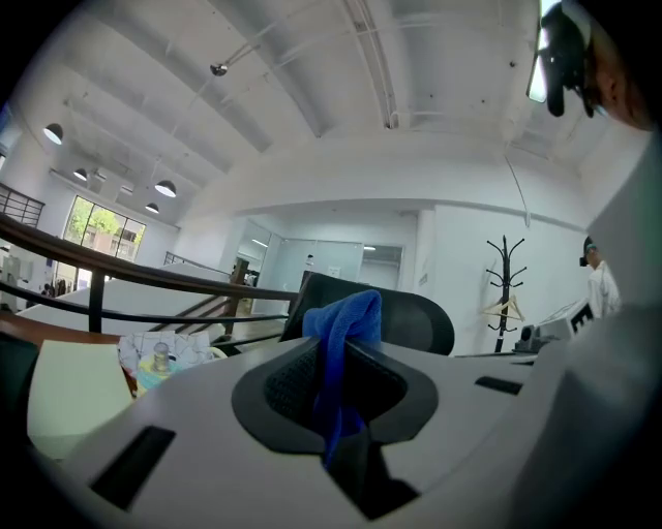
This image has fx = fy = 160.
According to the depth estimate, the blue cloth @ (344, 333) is 0.1 m from the camera.
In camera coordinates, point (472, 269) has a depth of 1.1 m.
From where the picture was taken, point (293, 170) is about 2.2 m away.
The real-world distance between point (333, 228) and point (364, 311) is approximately 3.8 m.
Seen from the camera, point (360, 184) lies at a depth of 1.7 m.
